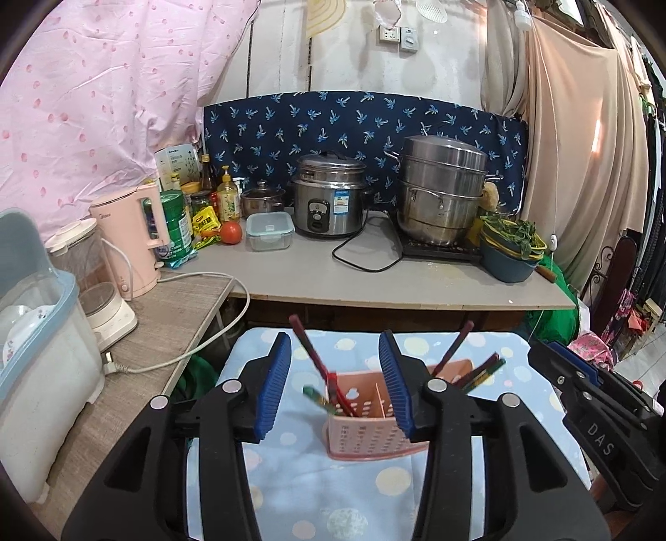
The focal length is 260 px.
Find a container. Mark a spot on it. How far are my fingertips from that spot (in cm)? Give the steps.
Where the fingertips would meet: at (333, 336), depth ~ 13.1 cm
Container: at (267, 229), depth ~ 74.6 cm
Forward = object depth - fingertip depth = 74.6 - 13.1 = 61.5 cm
Right of the fingertips ~ -20.0 cm
Down from the fingertips ~ -15.6 cm
Total distance = sqrt(forward**2 + right**2 + down**2) = sqrt(61.5**2 + (-20.0)**2 + (-15.6)**2) = 66.5 cm
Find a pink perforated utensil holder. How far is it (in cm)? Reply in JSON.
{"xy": [371, 436], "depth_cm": 25.2}
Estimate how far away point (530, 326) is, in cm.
77.8
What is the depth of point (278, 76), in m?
0.876
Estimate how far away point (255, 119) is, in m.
0.894
